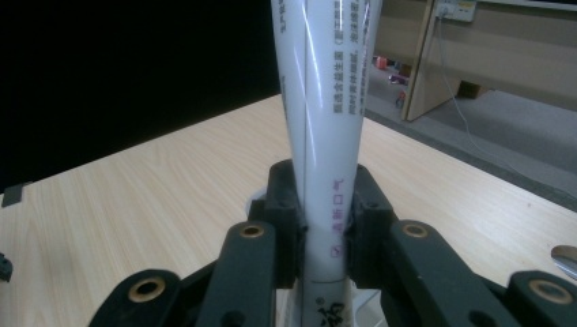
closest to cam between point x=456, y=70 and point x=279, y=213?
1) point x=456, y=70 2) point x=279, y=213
2
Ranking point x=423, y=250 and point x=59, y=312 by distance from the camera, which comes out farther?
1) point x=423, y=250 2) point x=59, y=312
2
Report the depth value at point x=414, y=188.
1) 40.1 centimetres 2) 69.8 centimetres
1
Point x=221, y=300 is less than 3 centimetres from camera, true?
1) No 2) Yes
1
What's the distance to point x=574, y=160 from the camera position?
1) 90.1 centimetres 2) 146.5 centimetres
2
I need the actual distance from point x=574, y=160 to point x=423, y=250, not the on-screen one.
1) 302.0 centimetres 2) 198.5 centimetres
2
